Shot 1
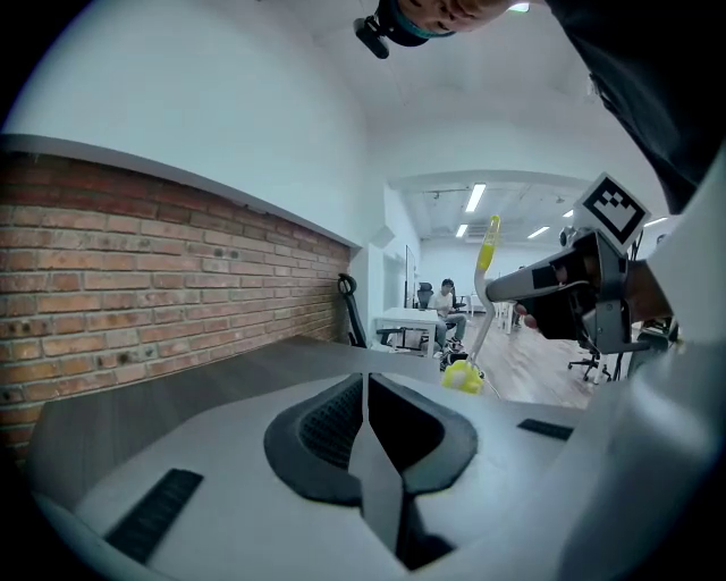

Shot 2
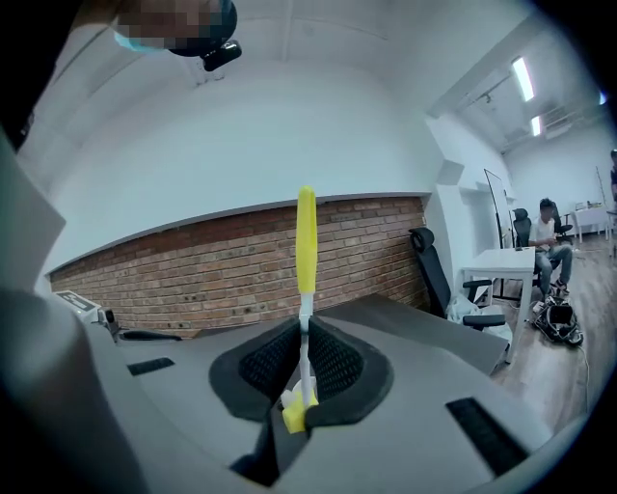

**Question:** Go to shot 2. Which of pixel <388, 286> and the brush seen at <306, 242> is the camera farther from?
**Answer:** pixel <388, 286>

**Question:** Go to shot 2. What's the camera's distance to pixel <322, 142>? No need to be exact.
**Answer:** roughly 81 cm

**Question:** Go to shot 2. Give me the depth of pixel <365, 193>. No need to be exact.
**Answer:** roughly 84 cm

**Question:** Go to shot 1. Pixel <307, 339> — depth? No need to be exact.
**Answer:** roughly 91 cm

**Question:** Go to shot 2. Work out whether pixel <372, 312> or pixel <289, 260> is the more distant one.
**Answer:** pixel <289, 260>

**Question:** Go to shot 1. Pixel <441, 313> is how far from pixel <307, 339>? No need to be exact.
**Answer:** roughly 247 cm

